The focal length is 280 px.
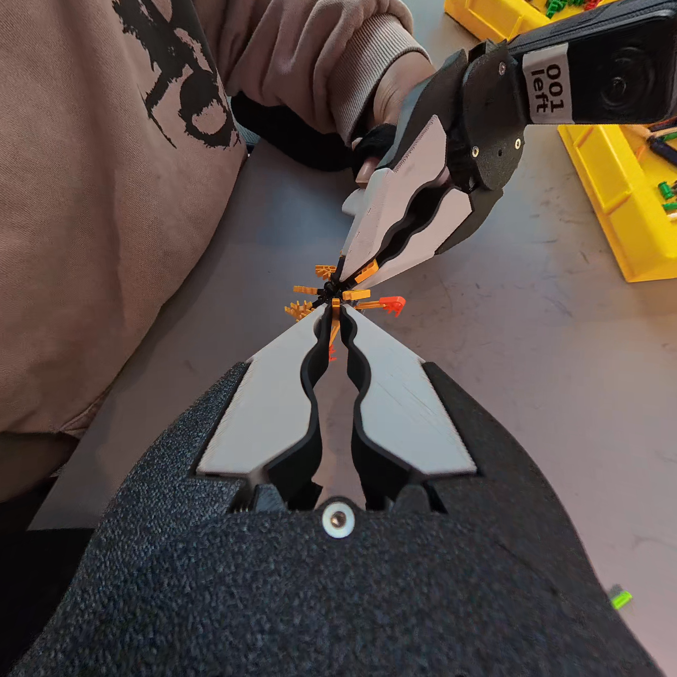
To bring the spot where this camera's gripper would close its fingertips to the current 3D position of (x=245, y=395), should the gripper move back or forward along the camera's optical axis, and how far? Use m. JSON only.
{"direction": "back", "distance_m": 0.069}

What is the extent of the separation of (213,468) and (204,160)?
10.32 inches

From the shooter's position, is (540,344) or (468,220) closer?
(468,220)

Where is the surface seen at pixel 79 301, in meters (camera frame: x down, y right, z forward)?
(-0.025, -0.175, 0.192)

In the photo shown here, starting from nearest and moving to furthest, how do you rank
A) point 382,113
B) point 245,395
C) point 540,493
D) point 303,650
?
point 303,650
point 540,493
point 245,395
point 382,113

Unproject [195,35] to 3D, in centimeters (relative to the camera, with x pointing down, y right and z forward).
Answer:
(-22.4, -10.6, 21.0)

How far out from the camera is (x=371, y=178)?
158 millimetres

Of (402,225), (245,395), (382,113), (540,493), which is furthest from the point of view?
(382,113)

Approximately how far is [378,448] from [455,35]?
0.519 m

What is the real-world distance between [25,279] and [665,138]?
549 millimetres

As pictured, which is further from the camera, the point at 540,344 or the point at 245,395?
the point at 540,344

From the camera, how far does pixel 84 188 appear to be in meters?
0.174

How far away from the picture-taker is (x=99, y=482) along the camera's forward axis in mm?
213

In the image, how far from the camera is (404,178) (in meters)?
0.155

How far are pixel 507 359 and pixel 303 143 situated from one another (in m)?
0.286

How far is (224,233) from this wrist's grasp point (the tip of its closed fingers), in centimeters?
19.0

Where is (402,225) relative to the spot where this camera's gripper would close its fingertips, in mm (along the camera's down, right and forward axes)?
(-60, 42, 35)

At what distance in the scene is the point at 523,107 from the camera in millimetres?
177

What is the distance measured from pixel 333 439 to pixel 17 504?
0.805 ft

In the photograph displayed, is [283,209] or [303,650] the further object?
[283,209]

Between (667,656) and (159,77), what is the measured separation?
501 mm

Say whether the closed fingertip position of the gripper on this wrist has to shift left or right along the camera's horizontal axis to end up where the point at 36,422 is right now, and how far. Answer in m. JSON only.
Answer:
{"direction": "left", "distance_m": 0.220}

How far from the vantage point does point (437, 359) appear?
235 millimetres

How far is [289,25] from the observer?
0.229 metres

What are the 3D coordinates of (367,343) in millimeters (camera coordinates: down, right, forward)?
(2, 11, 106)

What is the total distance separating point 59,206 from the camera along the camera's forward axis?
0.164m

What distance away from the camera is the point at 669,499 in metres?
0.200
